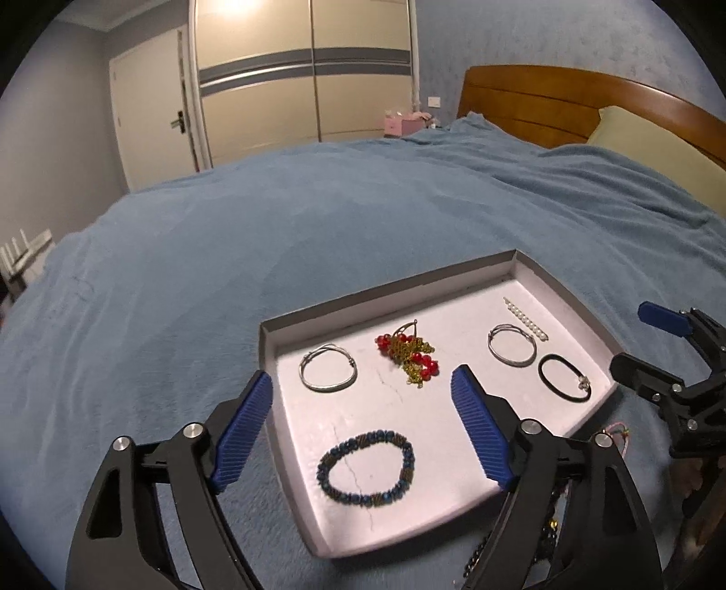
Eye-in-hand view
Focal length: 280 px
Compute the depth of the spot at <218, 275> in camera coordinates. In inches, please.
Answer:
That's 13.6in.
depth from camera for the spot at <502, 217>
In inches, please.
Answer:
The spot at <502, 217> sits about 17.2in away.
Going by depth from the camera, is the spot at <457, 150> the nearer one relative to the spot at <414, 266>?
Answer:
No
